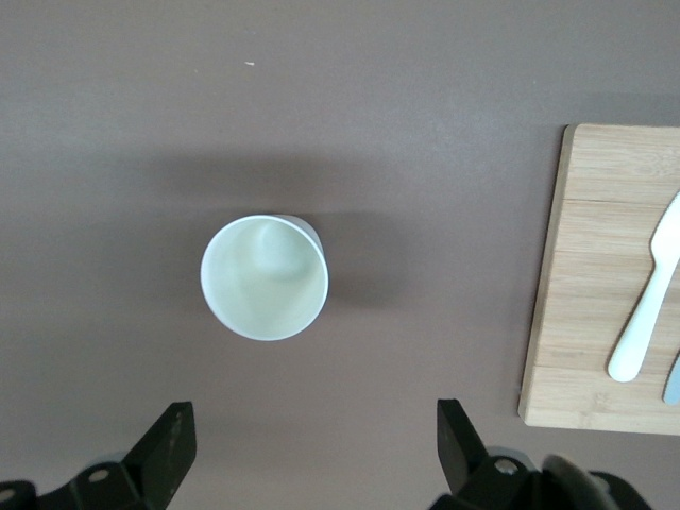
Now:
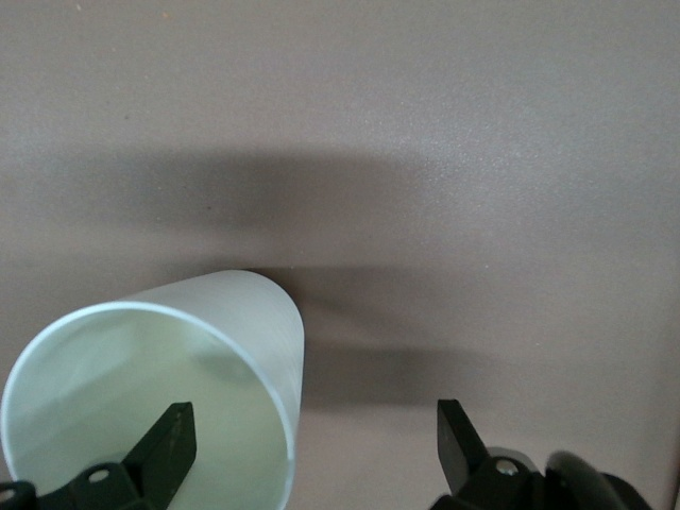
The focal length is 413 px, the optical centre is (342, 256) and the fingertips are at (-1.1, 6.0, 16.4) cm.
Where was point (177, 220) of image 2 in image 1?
[249, 187]
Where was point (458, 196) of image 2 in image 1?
[406, 172]
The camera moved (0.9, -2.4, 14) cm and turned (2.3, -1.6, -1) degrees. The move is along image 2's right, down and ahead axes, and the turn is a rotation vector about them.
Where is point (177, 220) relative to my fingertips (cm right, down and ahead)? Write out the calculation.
Same point in image 1: (249, 187)
Lens distortion: small
Without the rotation = (249, 187) rotated by (-2.3, 1.6, 1) degrees = (263, 203)
Disparity in x = 263 - 177 = 86 px
Pixels from centre = 263 - 342 = -79 px
Depth = (focal length * move right - pixels from centre * move ahead) / disparity = (413 * 0.9 - (-79) * 14) / 86 = (371.7 - (-1106)) / 86 = 1477.7 / 86 = 17.2 cm
Right of the camera = (x - centre x) * depth / focal length = (177 - 342) * 17.2 / 413 = -6.9 cm
Down from the camera = (y - centre y) * depth / focal length = (220 - 256) * 17.2 / 413 = -1.5 cm
Offset = (right, down, depth) - fingertips = (-6.9, -1.5, 17.2) - (-1.1, 6.0, 16.4) = (-5.8, -7.5, 0.8) cm
If I closed now, would that point be between the fingertips? no
